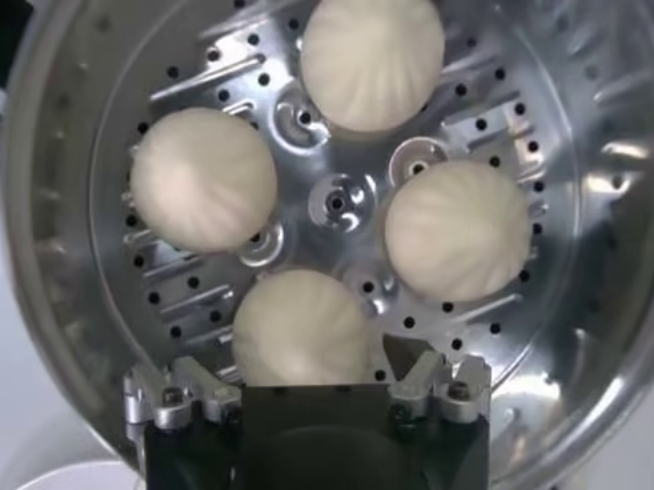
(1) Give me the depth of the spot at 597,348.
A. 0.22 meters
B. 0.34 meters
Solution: A
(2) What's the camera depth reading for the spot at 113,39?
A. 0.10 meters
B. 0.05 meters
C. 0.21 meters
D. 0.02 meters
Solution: C
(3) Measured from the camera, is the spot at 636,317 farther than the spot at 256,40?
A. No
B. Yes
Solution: A
